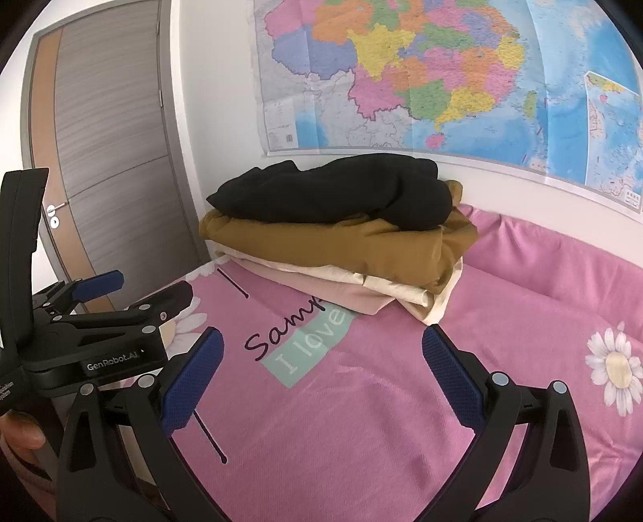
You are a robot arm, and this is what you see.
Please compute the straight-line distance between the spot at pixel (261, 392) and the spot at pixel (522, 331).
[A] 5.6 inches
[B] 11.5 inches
[B] 11.5 inches
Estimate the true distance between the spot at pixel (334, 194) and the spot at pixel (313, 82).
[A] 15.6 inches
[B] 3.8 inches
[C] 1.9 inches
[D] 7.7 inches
[A] 15.6 inches
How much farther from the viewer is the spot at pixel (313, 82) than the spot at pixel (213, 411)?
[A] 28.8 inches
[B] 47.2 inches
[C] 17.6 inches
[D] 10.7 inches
[D] 10.7 inches
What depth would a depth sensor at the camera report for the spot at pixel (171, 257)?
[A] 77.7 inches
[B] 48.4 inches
[B] 48.4 inches
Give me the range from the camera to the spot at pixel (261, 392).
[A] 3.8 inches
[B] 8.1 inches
[B] 8.1 inches
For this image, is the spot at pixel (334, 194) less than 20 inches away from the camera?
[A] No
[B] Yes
[B] Yes
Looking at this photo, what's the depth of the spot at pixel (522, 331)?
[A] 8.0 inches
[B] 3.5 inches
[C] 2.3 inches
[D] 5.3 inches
[A] 8.0 inches
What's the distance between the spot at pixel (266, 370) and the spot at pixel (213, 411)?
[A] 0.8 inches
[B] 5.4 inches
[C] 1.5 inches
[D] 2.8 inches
[D] 2.8 inches
